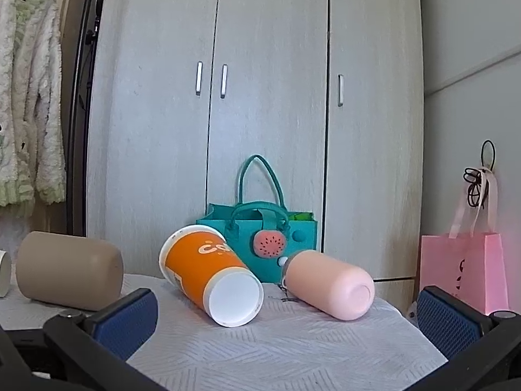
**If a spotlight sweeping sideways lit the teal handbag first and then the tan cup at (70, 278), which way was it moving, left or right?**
Left.

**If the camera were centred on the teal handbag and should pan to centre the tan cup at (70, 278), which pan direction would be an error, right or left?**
Right.

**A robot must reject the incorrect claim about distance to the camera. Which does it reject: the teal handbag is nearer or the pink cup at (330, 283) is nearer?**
The teal handbag is nearer.

